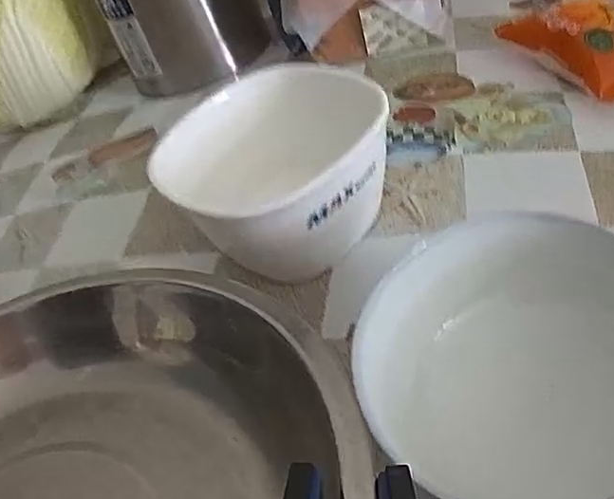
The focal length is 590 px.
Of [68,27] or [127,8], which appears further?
[68,27]

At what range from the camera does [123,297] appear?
19.8 cm

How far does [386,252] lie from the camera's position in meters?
0.285

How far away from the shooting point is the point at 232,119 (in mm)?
314

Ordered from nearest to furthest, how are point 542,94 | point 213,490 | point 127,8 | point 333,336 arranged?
point 213,490
point 333,336
point 542,94
point 127,8

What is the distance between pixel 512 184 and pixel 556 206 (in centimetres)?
2.8

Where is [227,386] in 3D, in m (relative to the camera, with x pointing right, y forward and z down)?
(-0.024, 0.171, 0.041)

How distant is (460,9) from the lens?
1.463ft

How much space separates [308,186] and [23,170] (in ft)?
1.114

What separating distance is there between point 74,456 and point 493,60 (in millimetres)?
356

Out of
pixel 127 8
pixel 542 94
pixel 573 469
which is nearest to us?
pixel 573 469

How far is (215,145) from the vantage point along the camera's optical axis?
310 millimetres

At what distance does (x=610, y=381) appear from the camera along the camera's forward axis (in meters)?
0.184

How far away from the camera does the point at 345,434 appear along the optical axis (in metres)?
0.124

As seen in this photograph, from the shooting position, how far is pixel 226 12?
44.0 centimetres

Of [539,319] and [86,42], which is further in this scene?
[86,42]

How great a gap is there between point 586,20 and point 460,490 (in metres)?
0.300

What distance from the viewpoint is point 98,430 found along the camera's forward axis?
0.183 metres

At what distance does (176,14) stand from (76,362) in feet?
1.023

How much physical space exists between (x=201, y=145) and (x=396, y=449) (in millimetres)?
201

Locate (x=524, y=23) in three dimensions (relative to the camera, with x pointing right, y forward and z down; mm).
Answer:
(142, 353, -156)

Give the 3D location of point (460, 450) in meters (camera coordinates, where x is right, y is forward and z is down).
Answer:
(0.054, 0.191, 0.070)

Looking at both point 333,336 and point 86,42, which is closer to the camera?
point 333,336
